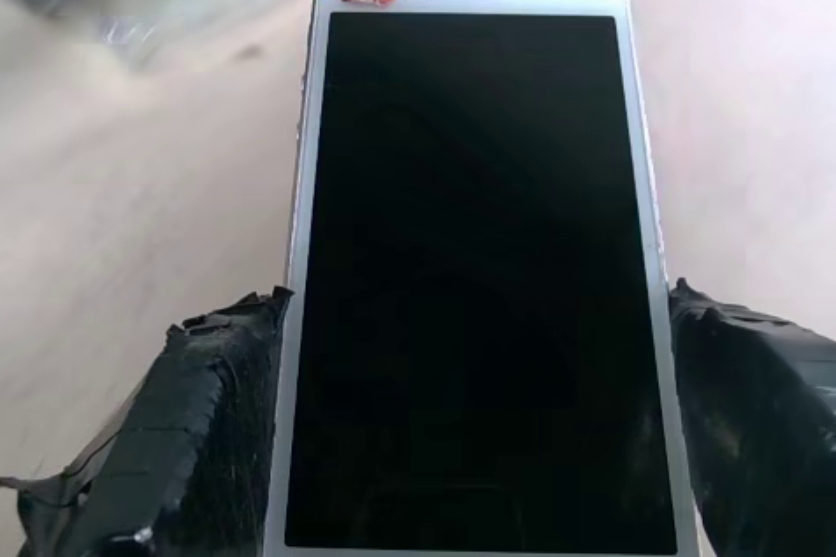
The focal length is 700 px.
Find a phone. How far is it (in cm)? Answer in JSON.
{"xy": [482, 515], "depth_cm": 8.9}
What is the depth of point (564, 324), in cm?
9.8
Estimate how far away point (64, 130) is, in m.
0.184
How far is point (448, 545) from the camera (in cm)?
8.7
